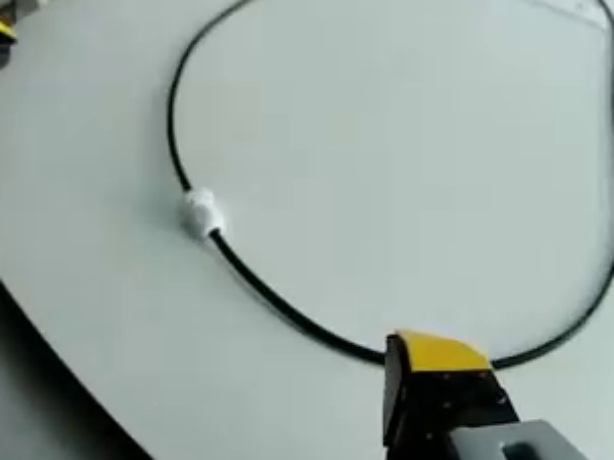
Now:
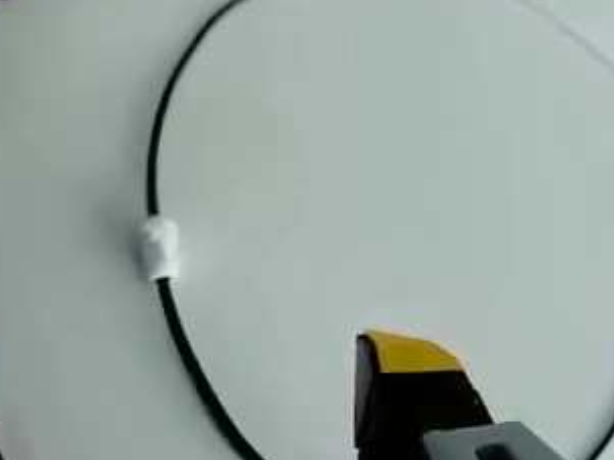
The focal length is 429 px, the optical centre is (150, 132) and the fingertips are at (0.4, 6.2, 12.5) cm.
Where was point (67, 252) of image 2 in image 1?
[125, 237]
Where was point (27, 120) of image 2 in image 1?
[54, 157]
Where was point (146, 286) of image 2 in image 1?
[201, 243]
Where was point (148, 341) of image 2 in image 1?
[213, 280]
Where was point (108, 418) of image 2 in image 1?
[196, 348]
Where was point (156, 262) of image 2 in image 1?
[205, 220]
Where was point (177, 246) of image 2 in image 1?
[217, 206]
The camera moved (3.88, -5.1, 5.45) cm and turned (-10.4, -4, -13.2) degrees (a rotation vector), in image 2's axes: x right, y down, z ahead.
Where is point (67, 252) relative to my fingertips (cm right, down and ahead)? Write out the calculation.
Same point in image 1: (125, 237)
Lens distortion: small
With the camera's turn undone = (125, 237) rotated by (10.4, 4, 13.2) degrees = (141, 153)
Shift in y = 153 - 252 = -99 px
Pixels from centre = 153 - 132 = 21 px
Depth = (focal length * move down - pixels from centre * move ahead) / shift = (429 * (-5.1) - 21 * 5.45) / (-99) = (-2187.9 - 114.45) / (-99) = -2302.35 / (-99) = 23.3 cm
Right of the camera ≈ -4.7 cm
Down from the camera ≈ 6.8 cm
From the fingertips = (right, down, depth) - fingertips = (-4.7, 6.8, 23.3) - (0.4, 6.2, 12.5) = (-5.1, 0.6, 10.8) cm
Between the fingers? no
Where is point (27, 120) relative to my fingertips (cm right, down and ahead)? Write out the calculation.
Same point in image 1: (54, 157)
Lens distortion: small
With the camera's turn undone = (54, 157) rotated by (10.4, 4, 13.2) degrees = (90, 60)
Shift in x = 90 - 27 = 63 px
Pixels from centre = 90 - 150 = -60 px
Depth = (focal length * move right - pixels from centre * move ahead) / shift = (429 * 3.88 - (-60) * 5.45) / 63 = (1664.52 - (-327)) / 63 = 1991.52 / 63 = 31.6 cm
Right of the camera ≈ -9.4 cm
Down from the camera ≈ -0.9 cm
From the fingertips = (right, down, depth) - fingertips = (-9.4, -0.9, 31.6) - (0.4, 6.2, 12.5) = (-9.8, -7.1, 19.1) cm
Between the fingers? no
